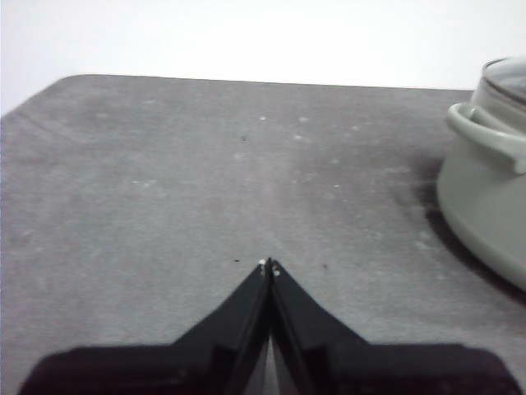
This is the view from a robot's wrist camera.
**Question:** On which side of the pot located at column 481, row 185 does the gripper appear in the picture, right or left?
**Answer:** left

**Question:** Is it true that advancing the gripper 27 cm would make its fingertips undershoot the pot located at column 481, row 185?
**Answer:** no

**Question:** If the gripper's fingertips can go 20 cm, is the lid located at column 505, row 74 too far away to reach in a straight line?
**Answer:** yes

**Question:** Using the lid located at column 505, row 74 as the origin, is the pot located at column 481, row 185 up or down along the image's vertical axis?
**Answer:** down

